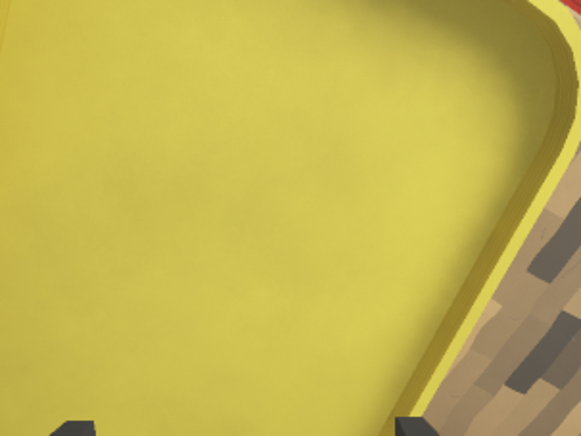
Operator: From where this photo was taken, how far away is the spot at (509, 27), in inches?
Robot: 9.3
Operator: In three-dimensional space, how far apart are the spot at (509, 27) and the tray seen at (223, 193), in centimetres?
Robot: 12.7
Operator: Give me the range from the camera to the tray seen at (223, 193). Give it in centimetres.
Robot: 24.6
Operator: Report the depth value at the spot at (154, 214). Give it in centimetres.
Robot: 24.6
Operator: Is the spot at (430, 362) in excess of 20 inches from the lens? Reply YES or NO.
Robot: NO
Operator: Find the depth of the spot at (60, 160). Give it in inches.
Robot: 9.4
